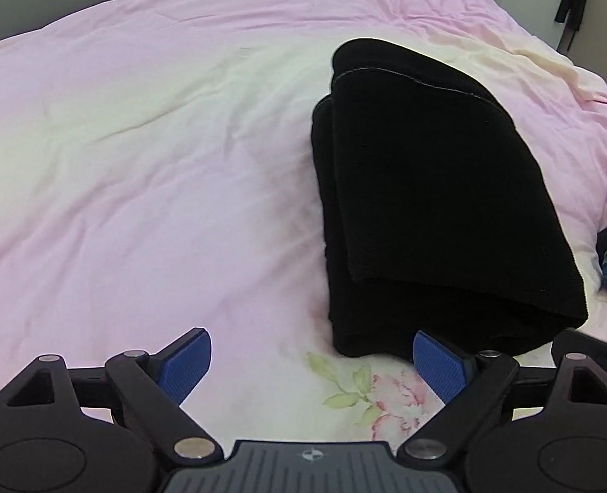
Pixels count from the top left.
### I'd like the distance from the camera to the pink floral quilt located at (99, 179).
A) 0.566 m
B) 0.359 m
B)

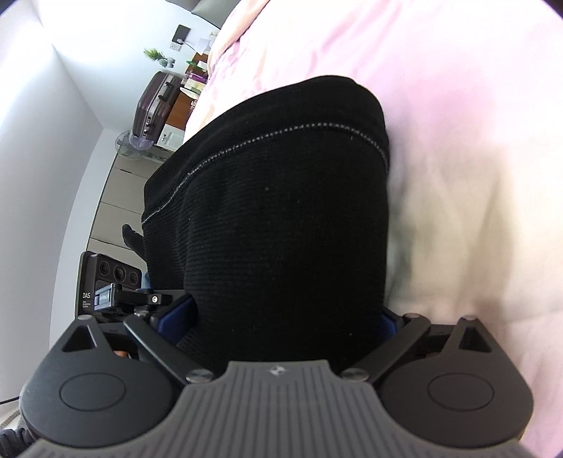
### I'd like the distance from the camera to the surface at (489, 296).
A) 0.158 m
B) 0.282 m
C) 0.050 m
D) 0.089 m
D)

